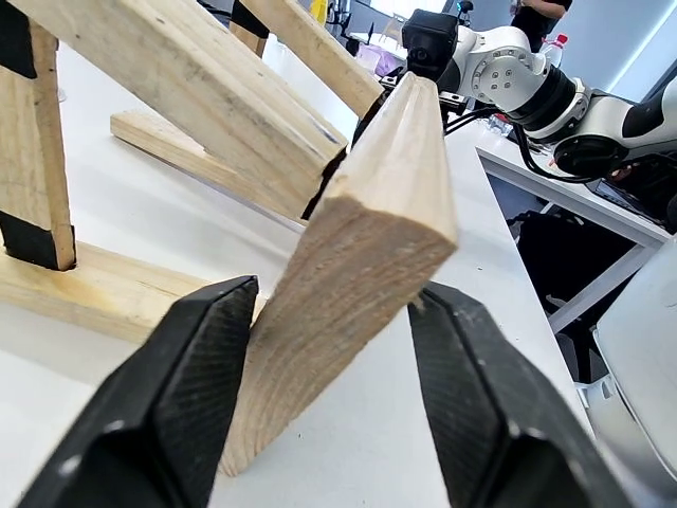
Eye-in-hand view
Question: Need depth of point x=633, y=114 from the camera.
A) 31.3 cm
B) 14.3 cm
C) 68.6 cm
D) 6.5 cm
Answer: A) 31.3 cm

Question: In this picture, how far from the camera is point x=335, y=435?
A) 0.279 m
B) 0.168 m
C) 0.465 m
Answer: B) 0.168 m

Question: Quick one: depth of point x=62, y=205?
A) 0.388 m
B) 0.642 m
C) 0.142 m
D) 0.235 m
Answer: C) 0.142 m

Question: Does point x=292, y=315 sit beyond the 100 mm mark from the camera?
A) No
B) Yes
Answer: A) No

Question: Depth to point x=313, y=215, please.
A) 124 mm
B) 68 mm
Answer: B) 68 mm

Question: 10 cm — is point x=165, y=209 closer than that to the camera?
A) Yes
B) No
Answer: B) No

